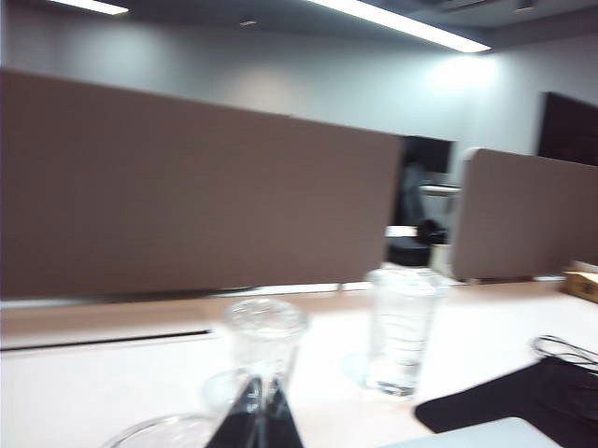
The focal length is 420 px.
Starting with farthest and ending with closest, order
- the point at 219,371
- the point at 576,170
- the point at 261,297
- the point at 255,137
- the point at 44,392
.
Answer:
the point at 576,170 > the point at 261,297 > the point at 255,137 > the point at 219,371 > the point at 44,392

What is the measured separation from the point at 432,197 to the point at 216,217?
3386 millimetres

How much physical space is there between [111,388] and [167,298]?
0.943 feet

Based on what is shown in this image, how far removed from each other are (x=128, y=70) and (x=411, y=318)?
397.3 centimetres

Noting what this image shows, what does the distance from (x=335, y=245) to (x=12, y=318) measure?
1.817 ft

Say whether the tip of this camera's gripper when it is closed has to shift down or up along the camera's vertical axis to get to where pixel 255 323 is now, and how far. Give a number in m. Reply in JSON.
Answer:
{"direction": "down", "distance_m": 0.065}

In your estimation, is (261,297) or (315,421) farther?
(261,297)

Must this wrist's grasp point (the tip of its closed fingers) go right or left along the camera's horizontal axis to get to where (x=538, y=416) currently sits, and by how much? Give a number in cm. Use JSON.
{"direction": "right", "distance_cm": 29.0}

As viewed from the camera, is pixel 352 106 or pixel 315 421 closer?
pixel 315 421

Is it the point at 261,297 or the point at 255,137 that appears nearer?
the point at 255,137

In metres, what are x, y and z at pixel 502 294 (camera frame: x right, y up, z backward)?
(0.479, -0.170, -1.045)

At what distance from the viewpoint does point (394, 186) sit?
2.944 ft

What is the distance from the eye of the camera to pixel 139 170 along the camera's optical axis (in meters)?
0.665

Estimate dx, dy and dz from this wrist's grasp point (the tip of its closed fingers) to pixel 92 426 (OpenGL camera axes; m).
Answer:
(-0.200, -0.158, -0.320)

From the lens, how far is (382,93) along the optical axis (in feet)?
14.165

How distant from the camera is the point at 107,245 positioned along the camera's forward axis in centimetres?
67.5

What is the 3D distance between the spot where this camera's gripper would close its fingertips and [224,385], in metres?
0.451

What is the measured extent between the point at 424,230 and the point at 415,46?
11.850ft

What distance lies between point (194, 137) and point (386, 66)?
3.989m

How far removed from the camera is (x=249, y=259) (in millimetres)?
789

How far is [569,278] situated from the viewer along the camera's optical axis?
3.777 ft

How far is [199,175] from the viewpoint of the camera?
70.7 cm

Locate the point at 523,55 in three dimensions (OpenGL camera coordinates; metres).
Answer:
(1.997, 1.566, -3.928)

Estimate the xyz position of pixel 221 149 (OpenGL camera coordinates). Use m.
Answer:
(-0.143, 0.127, -0.712)

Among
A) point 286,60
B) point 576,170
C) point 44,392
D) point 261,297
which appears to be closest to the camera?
point 44,392

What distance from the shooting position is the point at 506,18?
386.2 cm

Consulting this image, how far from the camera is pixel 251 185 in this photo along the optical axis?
75.2 centimetres
